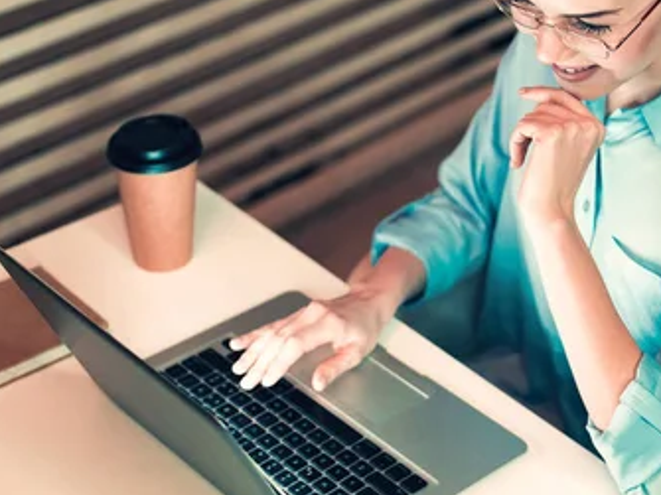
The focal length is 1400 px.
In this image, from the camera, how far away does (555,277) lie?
133cm

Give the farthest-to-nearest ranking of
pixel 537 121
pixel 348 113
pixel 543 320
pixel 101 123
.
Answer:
pixel 348 113 > pixel 101 123 > pixel 543 320 > pixel 537 121

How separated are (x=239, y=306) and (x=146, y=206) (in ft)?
0.49

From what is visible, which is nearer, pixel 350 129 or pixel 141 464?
pixel 141 464

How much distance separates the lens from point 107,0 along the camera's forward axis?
2374 mm

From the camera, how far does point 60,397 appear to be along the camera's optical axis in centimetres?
144

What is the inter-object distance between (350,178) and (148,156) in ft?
5.09

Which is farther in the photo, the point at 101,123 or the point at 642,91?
the point at 101,123

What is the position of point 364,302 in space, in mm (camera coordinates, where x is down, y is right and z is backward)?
(60, 36, -1521)

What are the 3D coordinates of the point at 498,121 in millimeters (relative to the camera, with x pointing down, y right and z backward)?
(-153, 203, -1687)

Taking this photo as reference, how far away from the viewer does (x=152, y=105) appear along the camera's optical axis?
258 cm

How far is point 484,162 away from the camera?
5.62 feet

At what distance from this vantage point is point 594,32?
134 centimetres

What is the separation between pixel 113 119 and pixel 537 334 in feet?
3.53

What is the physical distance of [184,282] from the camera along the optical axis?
160cm

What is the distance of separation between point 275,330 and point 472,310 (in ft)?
1.48

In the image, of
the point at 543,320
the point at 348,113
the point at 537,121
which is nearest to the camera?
the point at 537,121

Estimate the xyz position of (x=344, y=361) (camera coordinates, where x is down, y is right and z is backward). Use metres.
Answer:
(0.12, 0.01, -1.45)

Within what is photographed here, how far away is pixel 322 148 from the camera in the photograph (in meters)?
2.94

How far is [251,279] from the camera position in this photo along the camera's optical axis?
63.3 inches

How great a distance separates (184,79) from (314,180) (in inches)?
18.6

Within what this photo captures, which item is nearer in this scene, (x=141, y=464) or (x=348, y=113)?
(x=141, y=464)

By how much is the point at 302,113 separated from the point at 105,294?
1.32 metres
